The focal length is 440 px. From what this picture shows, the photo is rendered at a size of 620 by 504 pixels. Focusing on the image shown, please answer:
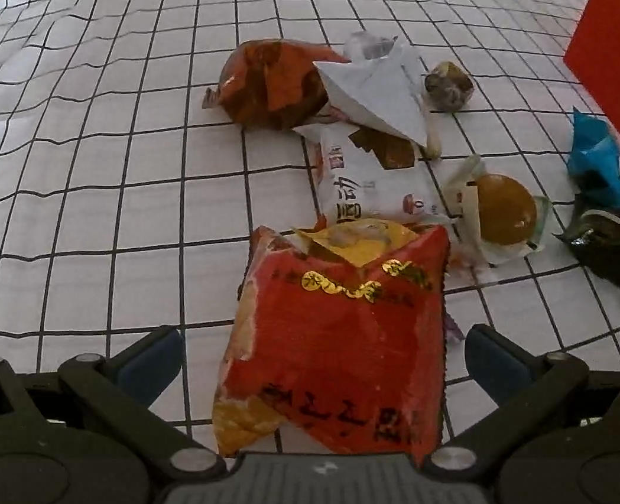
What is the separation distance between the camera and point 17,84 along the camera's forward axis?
30.1 centimetres

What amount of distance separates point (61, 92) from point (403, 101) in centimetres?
26.1

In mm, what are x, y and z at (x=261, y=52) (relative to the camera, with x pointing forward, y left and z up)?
(236, 29, 114)

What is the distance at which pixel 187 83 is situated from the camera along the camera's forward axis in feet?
0.999

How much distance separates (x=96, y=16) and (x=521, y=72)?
416mm

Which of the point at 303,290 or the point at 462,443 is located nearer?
the point at 462,443

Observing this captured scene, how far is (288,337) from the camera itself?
0.141m

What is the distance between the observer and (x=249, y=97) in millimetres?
235

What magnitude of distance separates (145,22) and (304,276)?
1.112 ft

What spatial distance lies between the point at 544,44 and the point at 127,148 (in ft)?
1.363

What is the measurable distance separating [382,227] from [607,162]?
0.172m

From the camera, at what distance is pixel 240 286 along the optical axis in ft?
0.704

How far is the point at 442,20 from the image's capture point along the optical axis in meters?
0.387

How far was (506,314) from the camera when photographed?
217 millimetres

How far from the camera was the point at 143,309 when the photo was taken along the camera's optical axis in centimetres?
20.7

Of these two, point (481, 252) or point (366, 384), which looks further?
point (481, 252)

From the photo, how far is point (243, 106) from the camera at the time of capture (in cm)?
23.6

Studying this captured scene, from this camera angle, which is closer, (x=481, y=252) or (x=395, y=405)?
(x=395, y=405)

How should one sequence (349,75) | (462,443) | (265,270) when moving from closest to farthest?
(462,443) < (265,270) < (349,75)

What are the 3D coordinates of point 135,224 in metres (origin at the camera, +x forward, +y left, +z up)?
(0.234, 0.098, 0.014)

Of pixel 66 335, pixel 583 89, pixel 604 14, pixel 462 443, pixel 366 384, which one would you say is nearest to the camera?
pixel 462 443

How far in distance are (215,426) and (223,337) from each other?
0.053 meters

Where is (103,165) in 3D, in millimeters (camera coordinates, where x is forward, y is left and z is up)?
(256, 131, 53)
